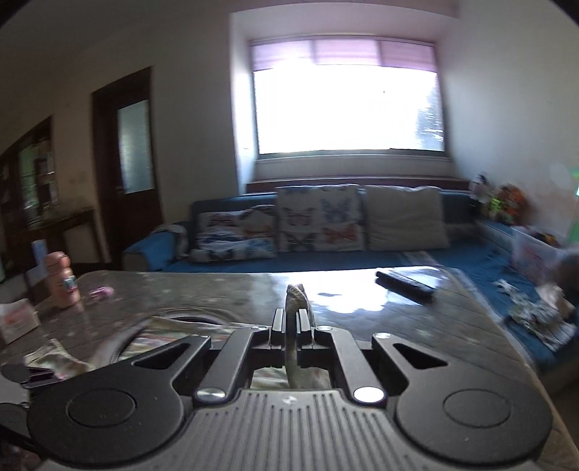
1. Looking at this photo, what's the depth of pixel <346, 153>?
Looks like 250.2 cm.
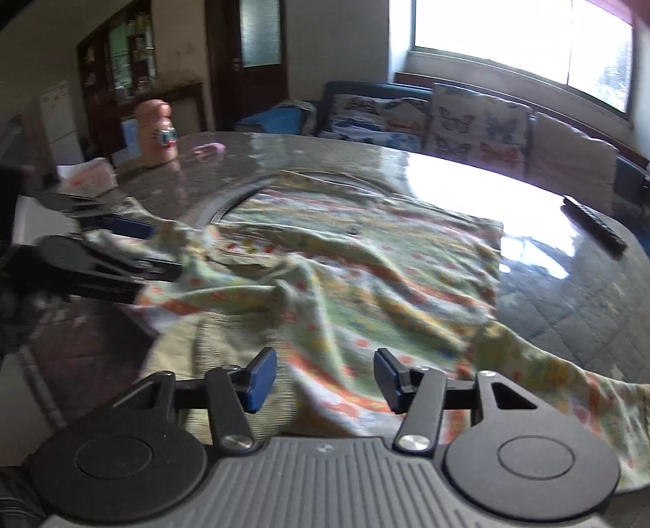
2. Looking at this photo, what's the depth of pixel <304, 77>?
Looks like 184.3 cm.
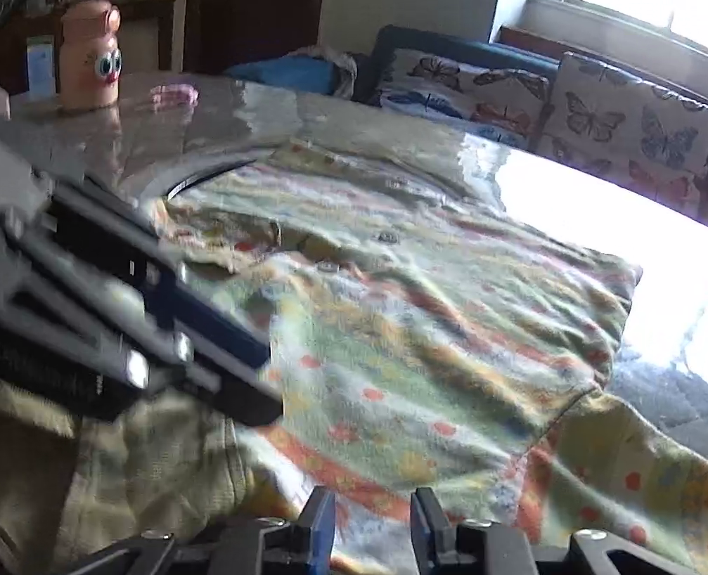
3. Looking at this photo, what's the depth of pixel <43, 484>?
Looks like 15.5 cm.
